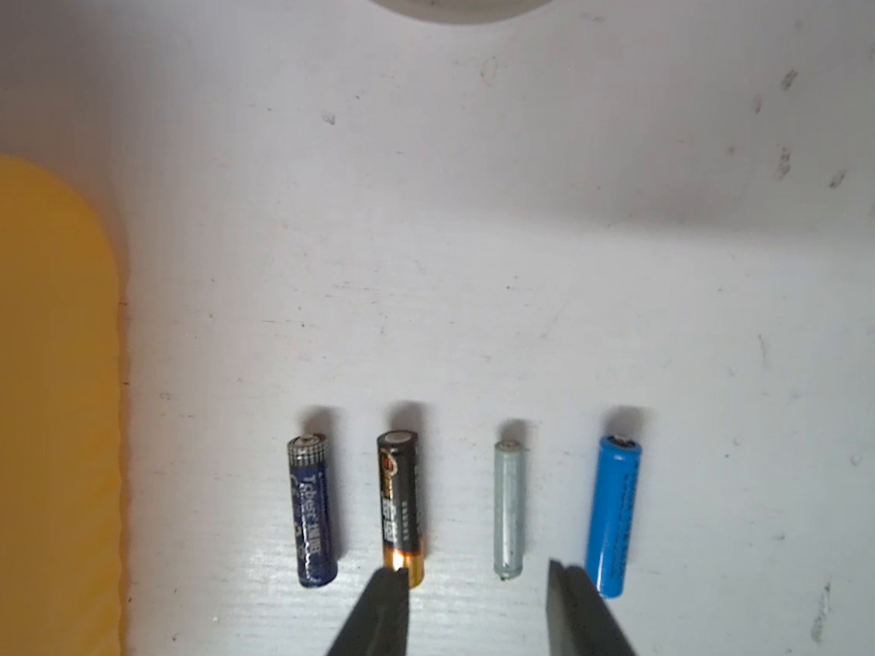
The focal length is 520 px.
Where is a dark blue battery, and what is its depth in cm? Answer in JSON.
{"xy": [308, 447], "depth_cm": 17.7}
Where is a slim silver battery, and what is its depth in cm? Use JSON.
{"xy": [509, 450], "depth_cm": 17.7}
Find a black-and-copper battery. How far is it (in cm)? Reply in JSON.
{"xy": [396, 444], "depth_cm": 17.4}
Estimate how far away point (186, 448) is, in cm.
19.0
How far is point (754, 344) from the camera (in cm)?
17.8
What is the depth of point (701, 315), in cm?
17.7
